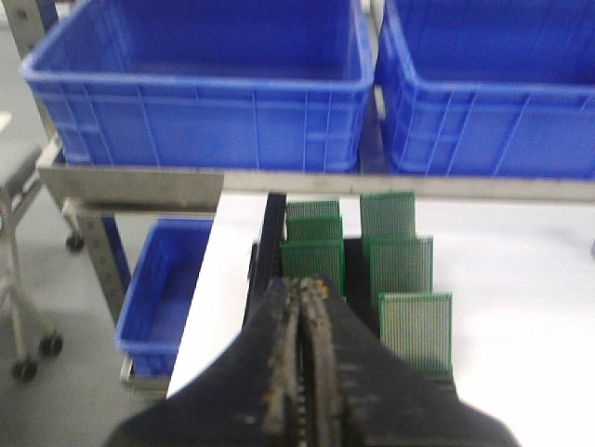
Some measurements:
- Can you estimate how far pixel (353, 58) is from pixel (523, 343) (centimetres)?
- My estimate is 41.9cm.
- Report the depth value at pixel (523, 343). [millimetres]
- I'd estimate 464mm.
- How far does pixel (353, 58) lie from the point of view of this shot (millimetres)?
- The camera is 647mm from pixel (353, 58).
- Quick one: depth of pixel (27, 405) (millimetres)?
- Roughly 1156mm from the viewpoint.
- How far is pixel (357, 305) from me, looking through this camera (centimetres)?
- 46.0cm.
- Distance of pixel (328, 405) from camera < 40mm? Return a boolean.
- false
